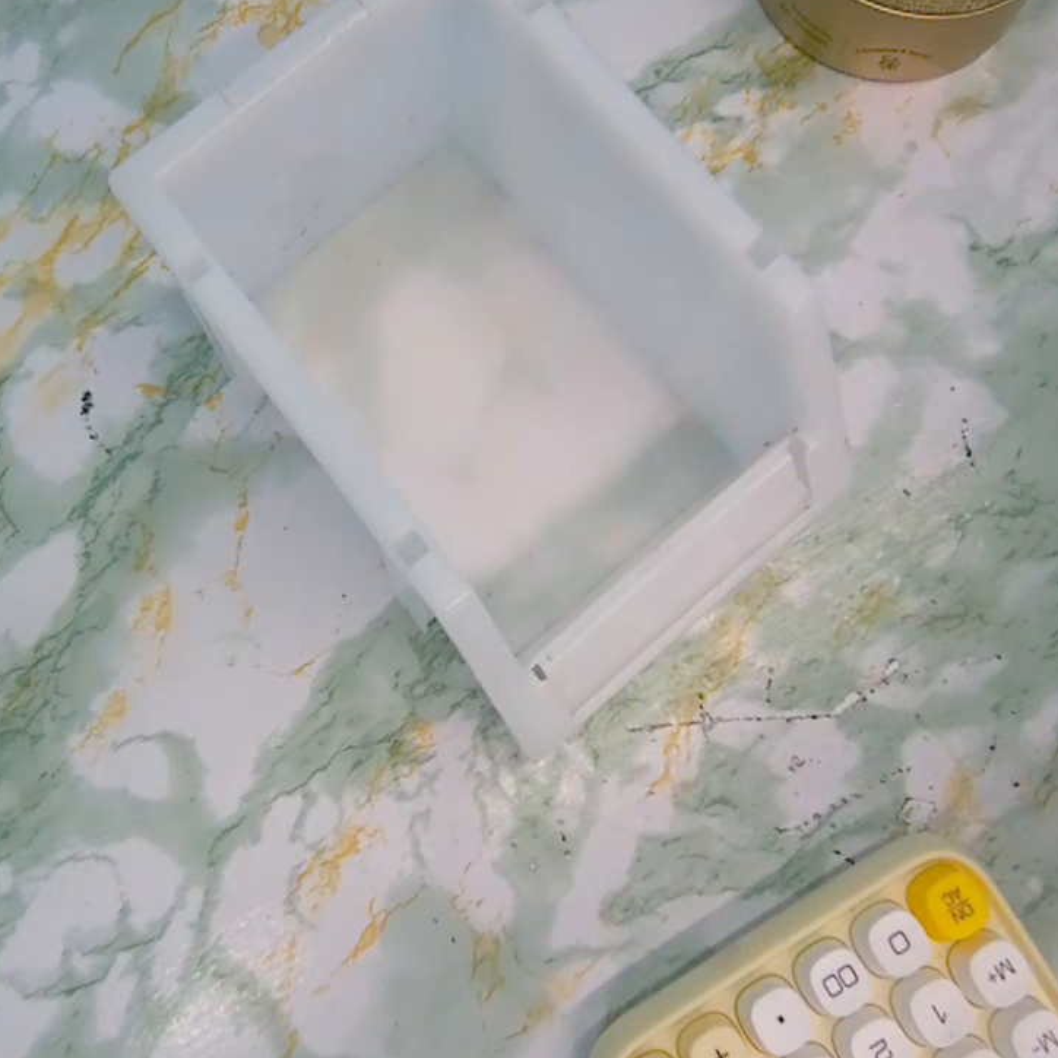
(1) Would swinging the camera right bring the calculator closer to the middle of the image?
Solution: yes
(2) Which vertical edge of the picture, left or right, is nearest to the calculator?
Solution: right
